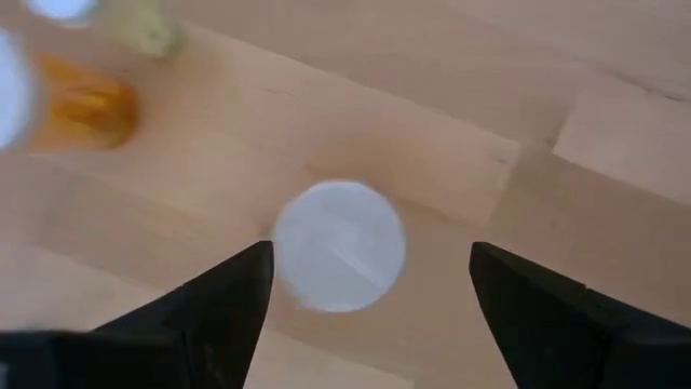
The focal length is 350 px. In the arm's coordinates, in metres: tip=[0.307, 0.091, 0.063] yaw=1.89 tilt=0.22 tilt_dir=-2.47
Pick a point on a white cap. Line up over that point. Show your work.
White cap: at (339, 233)
Going straight down, the gripper lands at: (375, 245)
Error right in the image ~ -0.011 m
Error up in the image ~ 0.004 m
Image right, in the arm's axes = (cos(yaw), sin(yaw)) = (cos(1.89), sin(1.89)) = (-0.314, 0.949)
Image up, in the arm's axes = (-sin(yaw), cos(yaw)) = (-0.949, -0.314)
Move = error right * image right + error up * image up = -0.011 * (-0.314, 0.949) + 0.004 * (-0.949, -0.314) = (0.000, -0.012) m
Goal = tip + move = (0.307, 0.091) + (0.000, -0.012) = (0.307, 0.079) m
Distance to move = sqrt(0.000**2 + (-0.012)**2) = 0.012 m
Lined up to begin with (within 0.02 m)? 0.012 < 0.02, so yes
